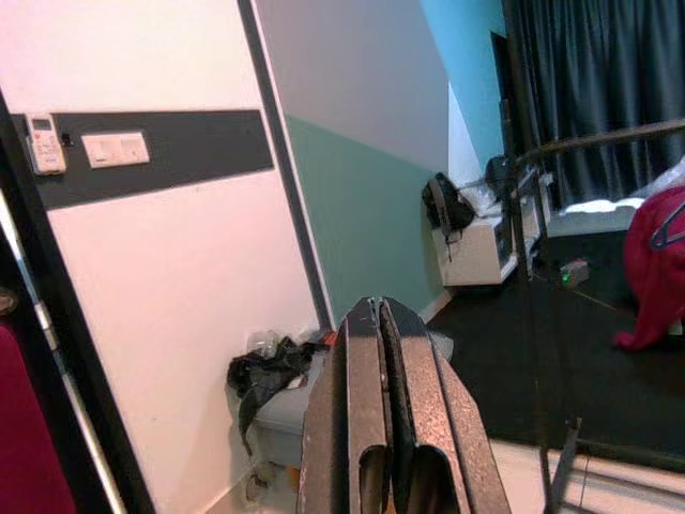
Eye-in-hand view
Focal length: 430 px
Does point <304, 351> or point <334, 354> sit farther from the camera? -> Point <304, 351>.
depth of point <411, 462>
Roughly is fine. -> About 0.07 m.
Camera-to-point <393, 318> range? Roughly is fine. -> About 0.09 m.
